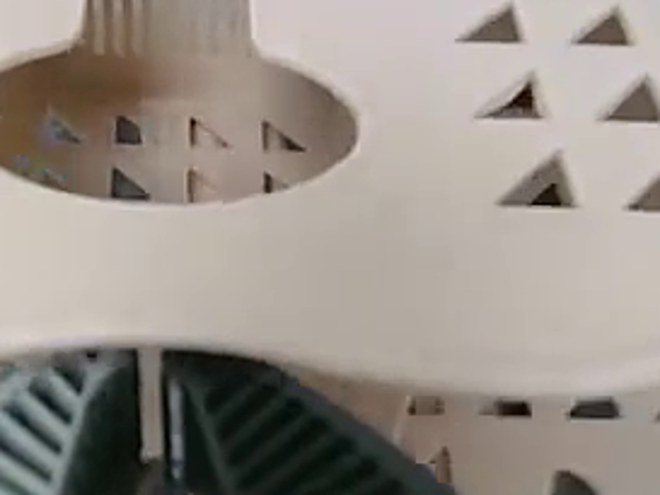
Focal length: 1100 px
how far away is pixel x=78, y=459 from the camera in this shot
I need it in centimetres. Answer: Pixel x=78, y=459 sits about 10.2 cm away.
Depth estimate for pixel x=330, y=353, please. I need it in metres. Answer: The camera is 0.121 m from pixel x=330, y=353.
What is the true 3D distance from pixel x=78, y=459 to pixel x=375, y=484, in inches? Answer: Close to 1.1 in.
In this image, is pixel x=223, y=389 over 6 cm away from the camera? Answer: yes
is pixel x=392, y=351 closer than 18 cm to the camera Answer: yes
